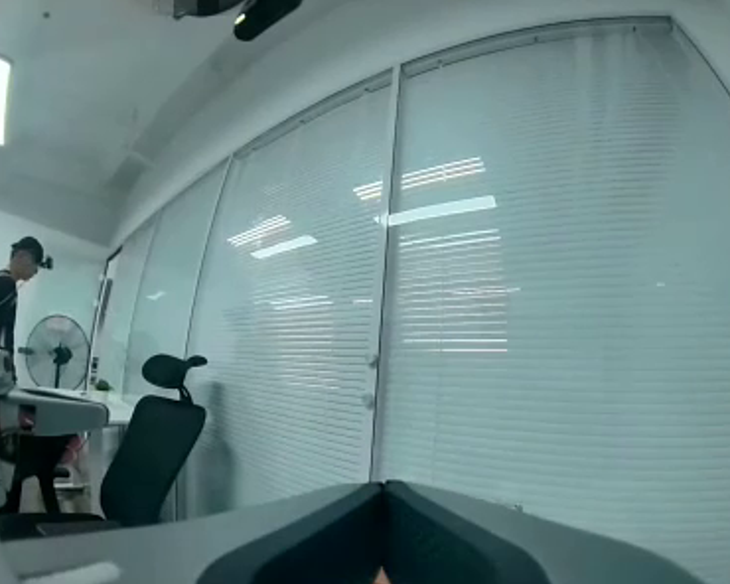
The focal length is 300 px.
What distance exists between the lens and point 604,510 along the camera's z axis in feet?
1.225

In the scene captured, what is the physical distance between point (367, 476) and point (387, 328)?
0.386 metres

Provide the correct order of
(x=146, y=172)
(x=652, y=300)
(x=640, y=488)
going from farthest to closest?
1. (x=146, y=172)
2. (x=652, y=300)
3. (x=640, y=488)

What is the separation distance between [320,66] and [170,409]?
5.679 feet

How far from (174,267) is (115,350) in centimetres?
127.3

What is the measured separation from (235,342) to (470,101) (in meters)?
1.184

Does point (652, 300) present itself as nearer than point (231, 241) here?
Yes

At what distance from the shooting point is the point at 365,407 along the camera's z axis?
2.396ft

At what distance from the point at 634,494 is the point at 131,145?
13.929 feet

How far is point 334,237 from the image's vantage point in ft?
3.189

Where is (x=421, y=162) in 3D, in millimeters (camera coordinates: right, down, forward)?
(165, -394, 874)

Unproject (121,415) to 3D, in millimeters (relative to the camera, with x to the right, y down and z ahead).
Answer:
(-1309, 604, 1258)

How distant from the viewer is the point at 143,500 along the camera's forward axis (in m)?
0.730

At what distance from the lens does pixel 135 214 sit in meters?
2.652

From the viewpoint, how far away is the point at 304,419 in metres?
0.837

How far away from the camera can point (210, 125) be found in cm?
204.2

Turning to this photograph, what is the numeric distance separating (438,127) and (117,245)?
11.638ft

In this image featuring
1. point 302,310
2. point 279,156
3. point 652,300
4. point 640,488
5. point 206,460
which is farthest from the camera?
point 279,156

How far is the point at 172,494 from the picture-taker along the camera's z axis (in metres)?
1.151

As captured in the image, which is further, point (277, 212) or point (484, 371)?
point (277, 212)

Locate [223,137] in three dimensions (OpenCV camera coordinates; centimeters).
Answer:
(-90.3, -101.2, 177.4)

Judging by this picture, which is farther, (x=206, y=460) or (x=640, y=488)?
(x=206, y=460)

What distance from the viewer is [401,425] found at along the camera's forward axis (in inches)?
26.48
